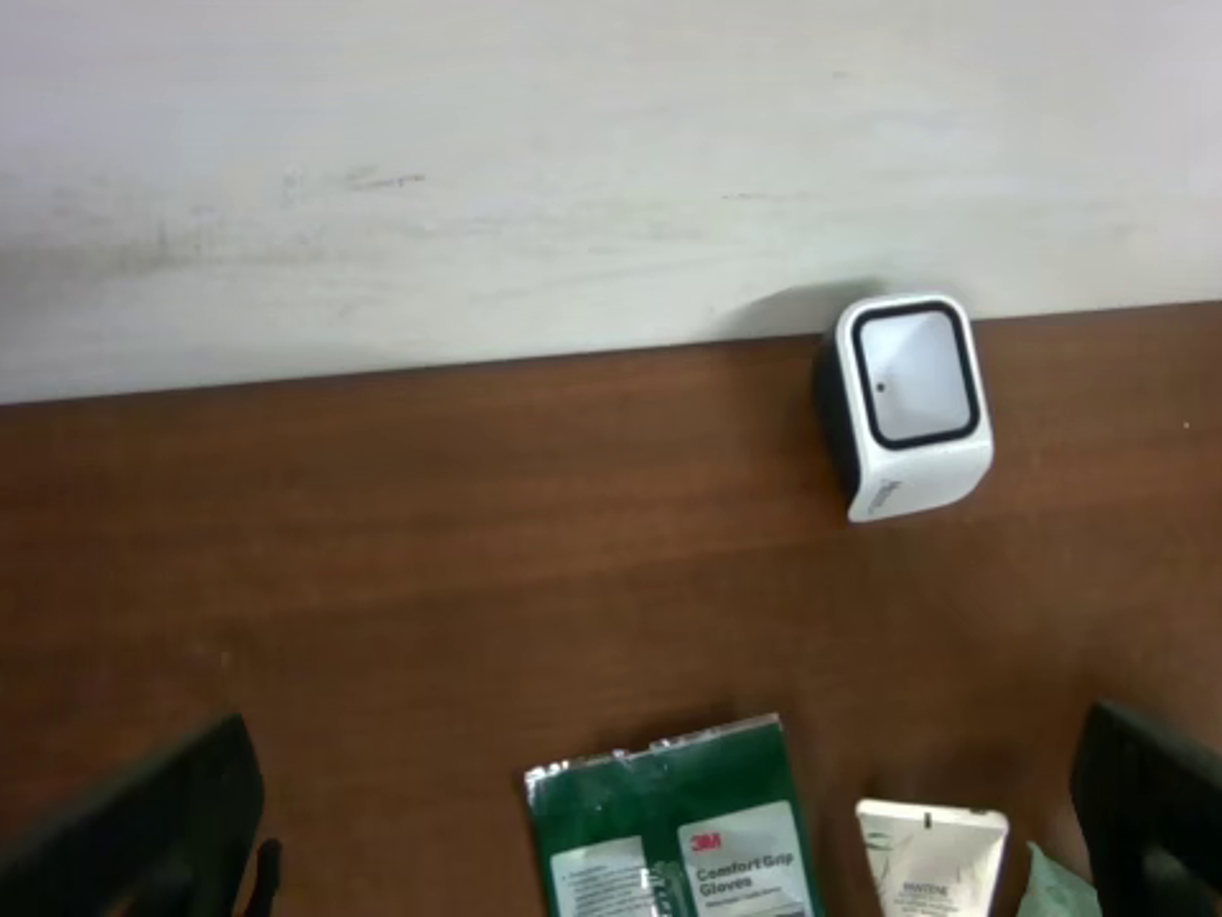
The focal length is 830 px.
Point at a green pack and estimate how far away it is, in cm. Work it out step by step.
Location: (665, 824)
Edge pixels: (542, 866), (800, 814)
Size in pixels = sqrt((800 - 542)^2 + (866 - 814)^2) = 263 px
Real size ≈ 13.9 cm
Depth = focal length * real size / size in pixels = 830 * 13.9 / 263 = 43.9 cm
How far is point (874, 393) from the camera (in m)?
0.493
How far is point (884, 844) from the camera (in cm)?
43.8
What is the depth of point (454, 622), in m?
0.486
